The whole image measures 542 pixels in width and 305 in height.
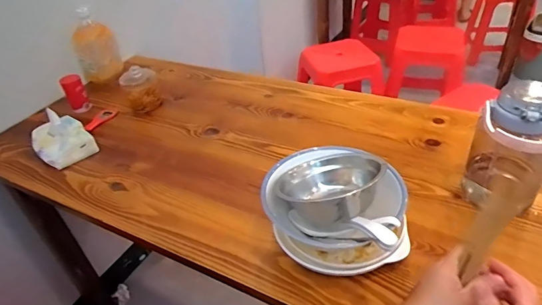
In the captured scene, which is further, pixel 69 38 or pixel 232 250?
pixel 69 38

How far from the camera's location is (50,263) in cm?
116.4

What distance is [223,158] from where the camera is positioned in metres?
0.782

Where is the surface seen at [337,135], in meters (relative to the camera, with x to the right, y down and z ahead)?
(0.142, -0.036, 0.823)

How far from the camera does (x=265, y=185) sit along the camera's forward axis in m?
0.549

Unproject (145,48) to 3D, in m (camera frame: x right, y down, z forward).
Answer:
(-0.458, -0.378, 1.404)

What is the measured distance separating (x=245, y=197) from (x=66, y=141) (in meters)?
0.406

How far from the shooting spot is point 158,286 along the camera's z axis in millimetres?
1367

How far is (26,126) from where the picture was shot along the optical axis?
932 mm

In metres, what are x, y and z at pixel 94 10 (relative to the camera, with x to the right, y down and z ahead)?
(-0.492, -0.397, 1.075)

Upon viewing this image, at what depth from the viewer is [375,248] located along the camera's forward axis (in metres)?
0.551

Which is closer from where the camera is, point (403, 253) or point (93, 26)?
point (403, 253)

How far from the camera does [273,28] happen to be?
2.149m

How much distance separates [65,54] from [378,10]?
2.221 m

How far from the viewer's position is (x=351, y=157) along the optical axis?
579 mm

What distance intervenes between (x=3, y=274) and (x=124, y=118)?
2.043 ft

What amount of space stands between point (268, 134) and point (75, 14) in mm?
614

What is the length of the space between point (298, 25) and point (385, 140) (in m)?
1.551

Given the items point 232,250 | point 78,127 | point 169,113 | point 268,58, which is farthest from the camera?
point 268,58

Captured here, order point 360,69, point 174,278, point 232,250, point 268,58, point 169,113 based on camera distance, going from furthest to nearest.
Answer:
1. point 268,58
2. point 360,69
3. point 174,278
4. point 169,113
5. point 232,250

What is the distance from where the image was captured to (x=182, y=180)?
2.424 feet

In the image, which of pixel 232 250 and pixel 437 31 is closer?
pixel 232 250

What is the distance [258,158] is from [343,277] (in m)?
0.313
